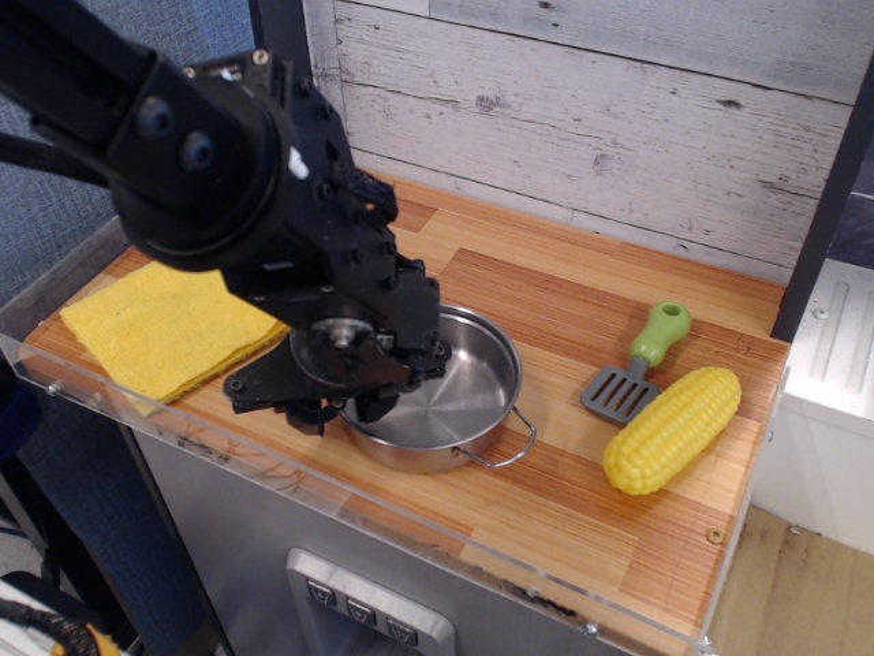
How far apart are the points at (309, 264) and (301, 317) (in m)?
0.025
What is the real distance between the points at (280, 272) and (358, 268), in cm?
2.2
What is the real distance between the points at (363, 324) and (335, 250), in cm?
4.2
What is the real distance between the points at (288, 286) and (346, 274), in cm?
1.8
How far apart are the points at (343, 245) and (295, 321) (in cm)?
3.9
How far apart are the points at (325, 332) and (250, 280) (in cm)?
3.5
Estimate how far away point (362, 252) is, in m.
0.243
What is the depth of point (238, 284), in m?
0.236
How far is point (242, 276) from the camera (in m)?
0.239
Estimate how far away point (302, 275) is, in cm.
23.5
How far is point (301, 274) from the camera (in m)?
0.236
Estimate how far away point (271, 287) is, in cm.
23.8
